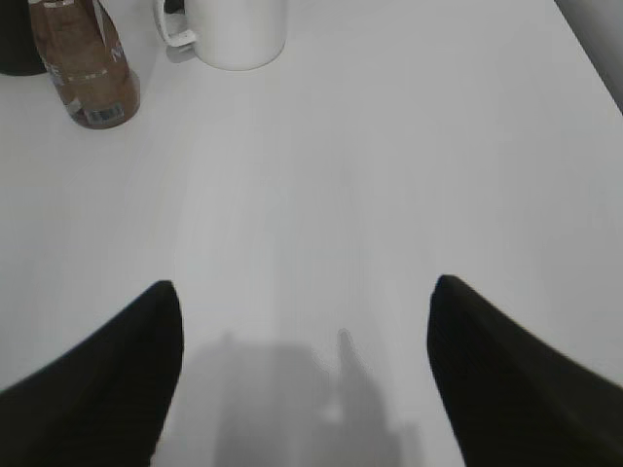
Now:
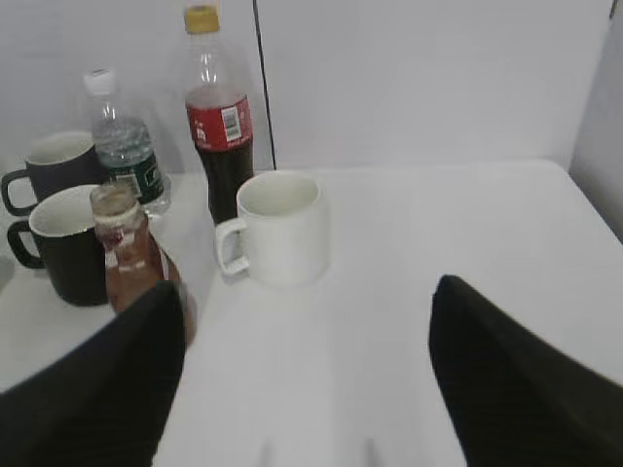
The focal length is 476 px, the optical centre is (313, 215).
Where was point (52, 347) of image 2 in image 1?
out of view
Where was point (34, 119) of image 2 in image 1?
out of view
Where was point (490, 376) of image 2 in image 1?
on the gripper
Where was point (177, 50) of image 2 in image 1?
out of view
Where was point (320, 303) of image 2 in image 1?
[273, 84]
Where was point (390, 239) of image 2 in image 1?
[350, 28]
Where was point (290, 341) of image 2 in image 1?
[241, 117]
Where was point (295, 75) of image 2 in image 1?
out of view
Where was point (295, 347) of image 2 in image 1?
[246, 122]
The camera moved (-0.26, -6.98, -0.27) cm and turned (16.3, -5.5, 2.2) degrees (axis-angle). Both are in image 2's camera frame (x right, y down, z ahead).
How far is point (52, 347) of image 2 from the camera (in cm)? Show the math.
Match in image 1: out of view, so can't triangulate
Estimated depth ≈ 40.4 cm
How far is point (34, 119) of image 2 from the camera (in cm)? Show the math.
Match in image 1: out of view, so can't triangulate
Estimated depth ≈ 60.4 cm
